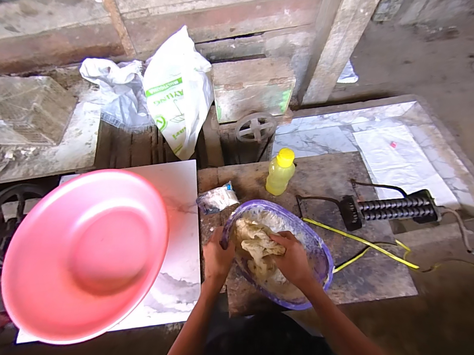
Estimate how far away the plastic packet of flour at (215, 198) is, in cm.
68.5
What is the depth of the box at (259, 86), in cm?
97.2
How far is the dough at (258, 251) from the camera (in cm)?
55.6
